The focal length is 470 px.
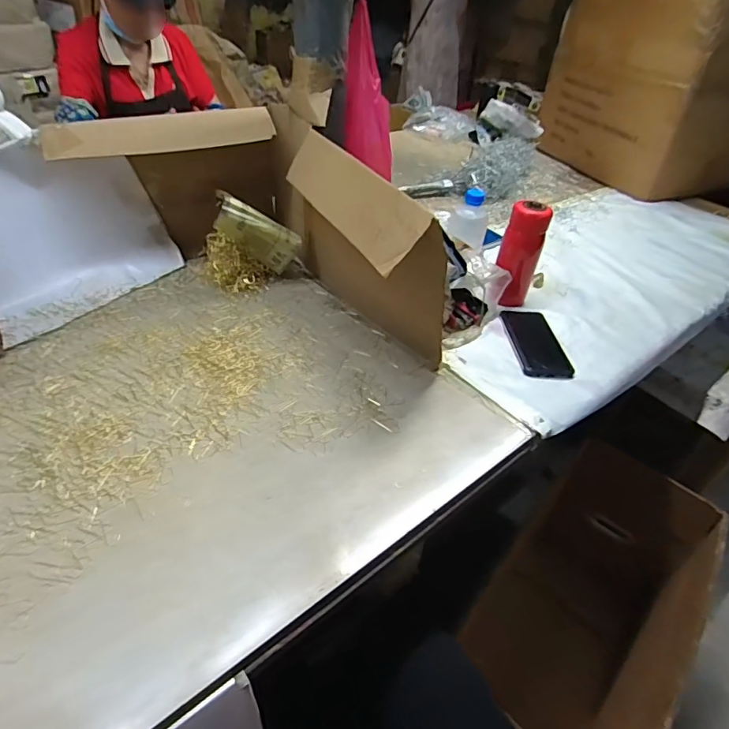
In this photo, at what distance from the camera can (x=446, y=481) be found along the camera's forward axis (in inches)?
22.27

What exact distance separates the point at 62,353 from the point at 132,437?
22.9cm

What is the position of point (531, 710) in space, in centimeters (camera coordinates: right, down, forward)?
(46.3, 96.0, 130.9)

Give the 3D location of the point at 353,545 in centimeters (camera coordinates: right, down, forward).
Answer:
(-1.1, 18.9, 49.2)

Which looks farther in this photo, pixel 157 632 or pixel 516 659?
pixel 516 659

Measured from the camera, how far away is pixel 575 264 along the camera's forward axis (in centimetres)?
106.0

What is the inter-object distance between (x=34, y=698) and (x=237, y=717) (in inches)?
6.42

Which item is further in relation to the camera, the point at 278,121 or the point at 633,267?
the point at 633,267

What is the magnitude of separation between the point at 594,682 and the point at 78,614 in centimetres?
128.6

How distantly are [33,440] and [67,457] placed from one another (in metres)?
0.059

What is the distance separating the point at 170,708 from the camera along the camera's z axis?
0.386 meters

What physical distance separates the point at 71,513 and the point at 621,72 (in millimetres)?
1635

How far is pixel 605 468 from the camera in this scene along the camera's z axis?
3.664ft

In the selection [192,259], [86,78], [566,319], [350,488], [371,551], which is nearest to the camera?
[371,551]

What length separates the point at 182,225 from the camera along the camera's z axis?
0.931 m

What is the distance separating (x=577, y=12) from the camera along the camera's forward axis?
4.668 feet

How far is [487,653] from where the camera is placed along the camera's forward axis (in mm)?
1378

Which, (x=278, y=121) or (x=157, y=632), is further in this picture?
(x=278, y=121)

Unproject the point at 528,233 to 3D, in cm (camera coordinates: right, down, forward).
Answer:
(28.2, -22.4, 80.8)

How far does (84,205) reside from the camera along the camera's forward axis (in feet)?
2.774

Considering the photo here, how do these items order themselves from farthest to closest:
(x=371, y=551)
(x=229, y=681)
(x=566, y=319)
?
(x=566, y=319), (x=371, y=551), (x=229, y=681)

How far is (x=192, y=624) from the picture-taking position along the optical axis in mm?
435

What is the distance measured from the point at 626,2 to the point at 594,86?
19.8cm
